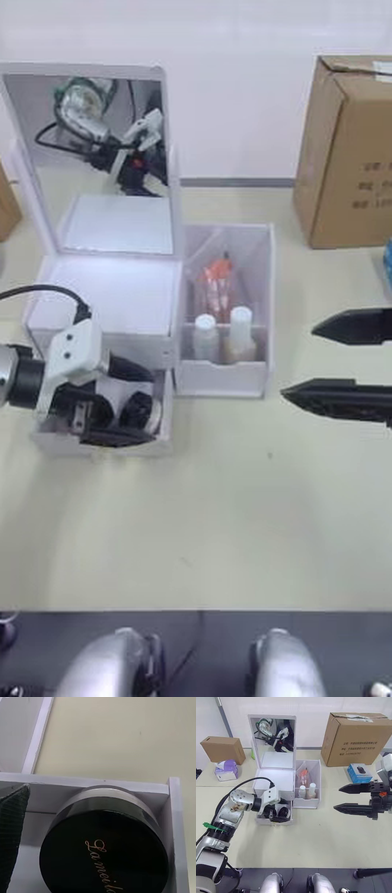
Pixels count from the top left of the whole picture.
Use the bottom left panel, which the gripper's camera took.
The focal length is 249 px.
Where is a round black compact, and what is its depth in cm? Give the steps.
Pixel: (104, 859)
Endpoints: (41, 872), (158, 837)
Size in the image = sqrt((158 - 41)^2 + (872 - 837)^2) = 122 px
Actual size ≈ 4.7 cm
Depth = focal length * actual size / size in the image = 249 * 4.7 / 122 = 9.6 cm
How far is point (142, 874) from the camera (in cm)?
9.4
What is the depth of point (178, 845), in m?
0.101
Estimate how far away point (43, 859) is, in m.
0.095
